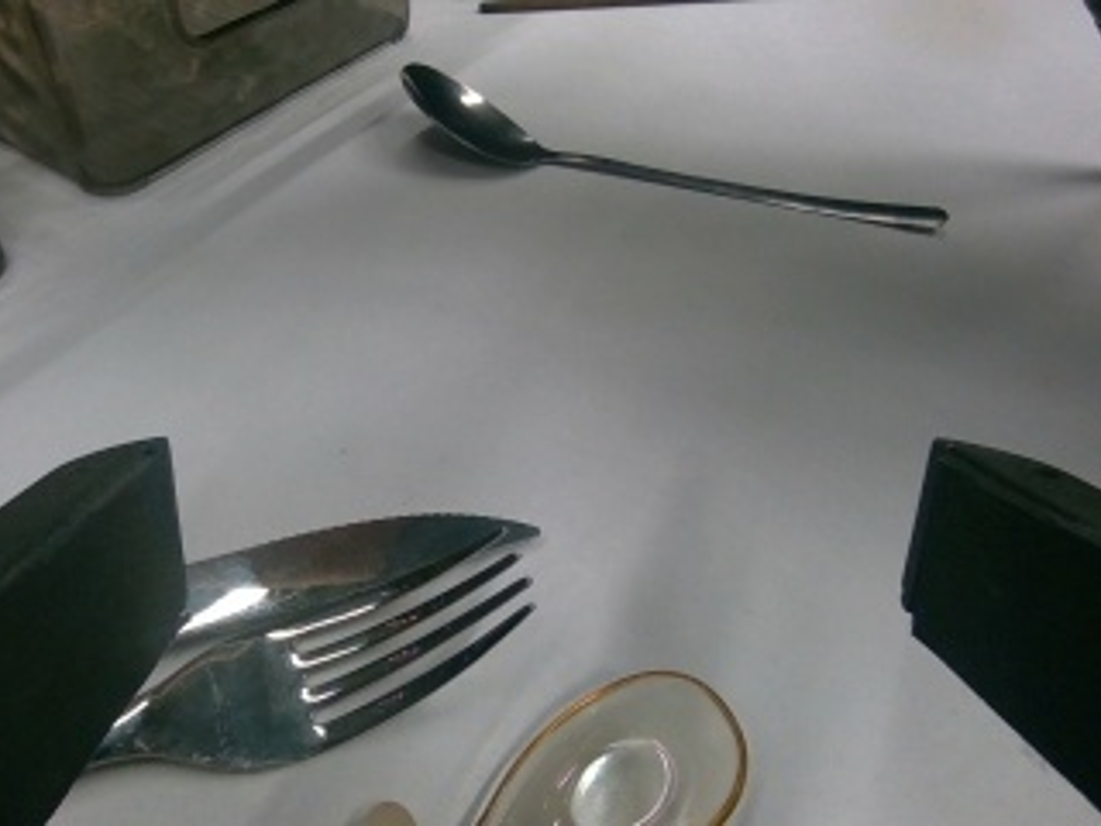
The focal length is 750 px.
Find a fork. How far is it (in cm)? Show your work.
Position in the image: (235, 714)
Endpoints: (293, 629), (329, 744)
Size in the image = √((329 - 293)² + (744 - 629)²) = 121 px
Actual size ≈ 2.0 cm
Distance = focal length × actual size / size in the image = 750 × 2.0 / 121 = 12.4 cm
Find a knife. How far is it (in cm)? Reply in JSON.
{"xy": [332, 569], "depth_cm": 14.2}
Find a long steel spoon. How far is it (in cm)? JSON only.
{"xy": [476, 125], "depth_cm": 23.3}
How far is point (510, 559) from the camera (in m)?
0.15
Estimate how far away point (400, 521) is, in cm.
15.1
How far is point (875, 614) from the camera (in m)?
0.15
